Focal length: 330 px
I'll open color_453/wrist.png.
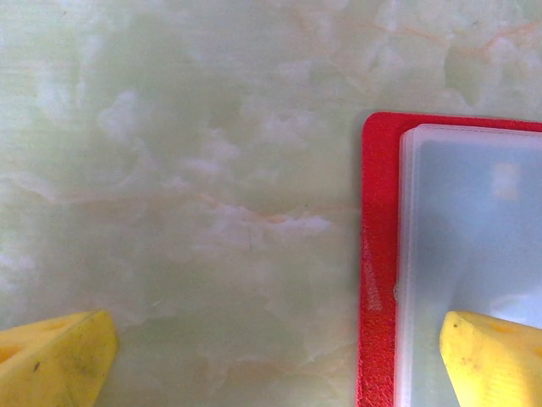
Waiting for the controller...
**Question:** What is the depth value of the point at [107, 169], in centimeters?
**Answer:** 9.8 centimetres.

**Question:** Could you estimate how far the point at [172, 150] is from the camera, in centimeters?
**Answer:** 10.0 centimetres.

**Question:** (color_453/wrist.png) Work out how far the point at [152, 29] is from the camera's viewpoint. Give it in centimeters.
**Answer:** 10.2 centimetres.

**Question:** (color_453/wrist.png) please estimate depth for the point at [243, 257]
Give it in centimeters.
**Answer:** 9.9 centimetres.

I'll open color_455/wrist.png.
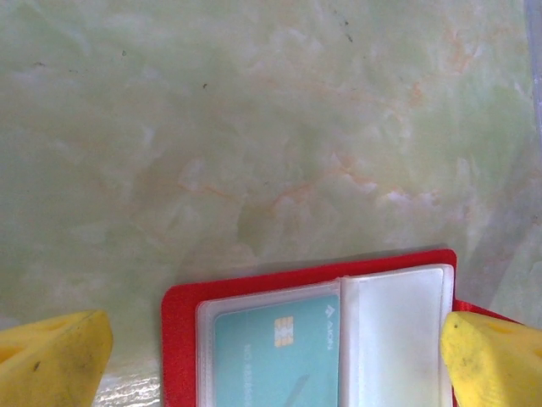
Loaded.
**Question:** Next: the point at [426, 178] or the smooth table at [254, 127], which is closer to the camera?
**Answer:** The smooth table at [254, 127].

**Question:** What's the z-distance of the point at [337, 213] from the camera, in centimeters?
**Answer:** 15.3 centimetres.

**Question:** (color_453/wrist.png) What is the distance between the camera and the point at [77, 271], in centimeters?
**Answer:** 9.5 centimetres.

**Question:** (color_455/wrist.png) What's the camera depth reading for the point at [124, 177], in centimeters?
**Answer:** 11.0 centimetres.

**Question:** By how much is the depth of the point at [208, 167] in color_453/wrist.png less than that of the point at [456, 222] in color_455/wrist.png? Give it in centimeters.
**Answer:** 9.5 centimetres.

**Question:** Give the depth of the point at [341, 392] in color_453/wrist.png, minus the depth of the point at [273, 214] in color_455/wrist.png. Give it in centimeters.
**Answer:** -3.8 centimetres.

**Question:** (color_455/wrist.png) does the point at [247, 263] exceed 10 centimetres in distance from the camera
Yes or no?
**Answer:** Yes.

